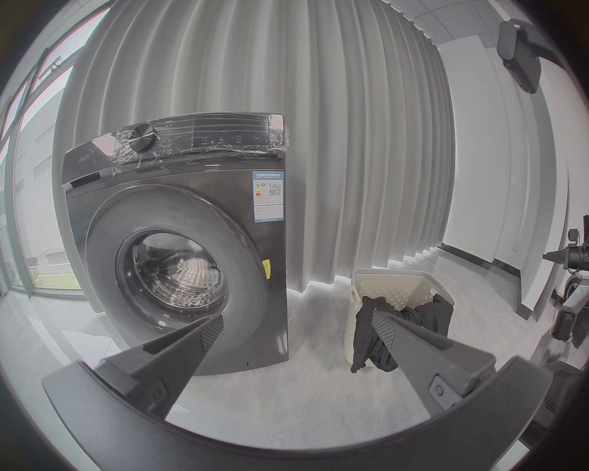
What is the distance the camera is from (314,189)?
34.36 inches

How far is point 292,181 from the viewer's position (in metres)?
0.804

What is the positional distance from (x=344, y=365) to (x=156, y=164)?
89.3cm

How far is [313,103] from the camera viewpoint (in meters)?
0.673

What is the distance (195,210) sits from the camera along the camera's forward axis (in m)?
0.265

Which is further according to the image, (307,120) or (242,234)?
(307,120)

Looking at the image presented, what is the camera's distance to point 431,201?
50.40 inches

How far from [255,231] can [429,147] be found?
1.685m

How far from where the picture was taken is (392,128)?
87.2cm

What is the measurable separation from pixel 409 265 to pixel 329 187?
45.50 inches

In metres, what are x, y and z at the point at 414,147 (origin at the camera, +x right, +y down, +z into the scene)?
(1.000, -0.729, 1.012)

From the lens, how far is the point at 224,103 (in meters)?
0.561

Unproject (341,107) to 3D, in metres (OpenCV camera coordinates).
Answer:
(0.261, -0.708, 0.710)

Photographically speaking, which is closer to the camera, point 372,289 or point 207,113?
point 207,113

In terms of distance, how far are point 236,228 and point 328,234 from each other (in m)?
0.741

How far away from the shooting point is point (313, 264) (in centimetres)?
107.2

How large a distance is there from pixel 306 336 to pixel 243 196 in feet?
2.320

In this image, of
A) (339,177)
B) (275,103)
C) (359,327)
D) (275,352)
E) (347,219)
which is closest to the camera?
(359,327)

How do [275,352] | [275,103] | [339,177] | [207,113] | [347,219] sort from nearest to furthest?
[207,113] < [275,352] < [275,103] < [339,177] < [347,219]

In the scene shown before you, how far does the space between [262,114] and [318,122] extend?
25.84 inches

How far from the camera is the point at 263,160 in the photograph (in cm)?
30.7

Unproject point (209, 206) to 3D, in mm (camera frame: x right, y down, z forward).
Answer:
(-156, -53, 272)

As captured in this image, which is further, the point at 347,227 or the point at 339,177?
the point at 347,227
